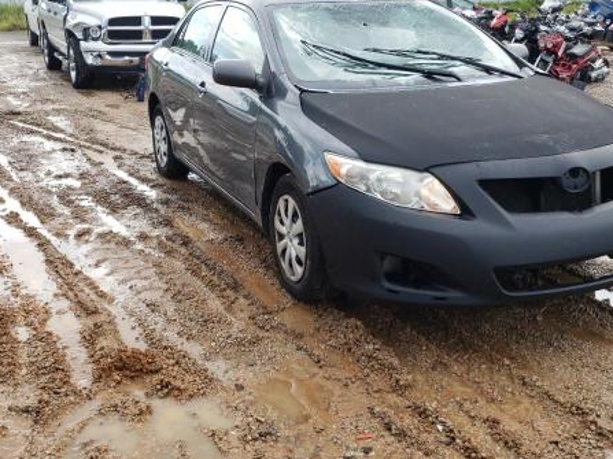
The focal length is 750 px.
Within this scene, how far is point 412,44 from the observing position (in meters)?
4.75

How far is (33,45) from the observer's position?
62.3ft

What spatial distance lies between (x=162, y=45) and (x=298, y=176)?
326cm

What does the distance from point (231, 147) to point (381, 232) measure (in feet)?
5.71

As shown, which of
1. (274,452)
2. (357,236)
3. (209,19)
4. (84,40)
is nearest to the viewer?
(274,452)

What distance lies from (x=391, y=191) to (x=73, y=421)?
171 cm

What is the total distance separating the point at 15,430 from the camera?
3.09 metres

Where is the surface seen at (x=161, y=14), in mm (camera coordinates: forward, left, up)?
(11773, 2327, 3449)

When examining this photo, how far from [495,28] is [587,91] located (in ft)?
16.7

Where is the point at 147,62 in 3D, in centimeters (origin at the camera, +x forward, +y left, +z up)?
(687, 149, 156)

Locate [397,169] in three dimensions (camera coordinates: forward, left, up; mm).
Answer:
(3408, -411, 275)

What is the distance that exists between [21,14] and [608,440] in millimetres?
30090

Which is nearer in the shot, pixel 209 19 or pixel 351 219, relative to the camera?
pixel 351 219

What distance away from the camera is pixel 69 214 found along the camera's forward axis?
5.84 metres

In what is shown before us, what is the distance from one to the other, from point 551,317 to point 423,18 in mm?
2172

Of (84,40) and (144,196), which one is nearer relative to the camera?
(144,196)

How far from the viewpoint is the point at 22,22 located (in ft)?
86.4

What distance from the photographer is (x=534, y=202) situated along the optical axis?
11.2 ft

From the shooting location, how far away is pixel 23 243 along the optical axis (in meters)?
5.24

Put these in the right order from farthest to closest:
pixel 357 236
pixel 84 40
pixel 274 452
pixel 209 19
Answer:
pixel 84 40
pixel 209 19
pixel 357 236
pixel 274 452

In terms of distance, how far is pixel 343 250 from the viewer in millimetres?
3573

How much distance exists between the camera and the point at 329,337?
3815 millimetres

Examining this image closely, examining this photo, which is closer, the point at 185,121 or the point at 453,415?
the point at 453,415
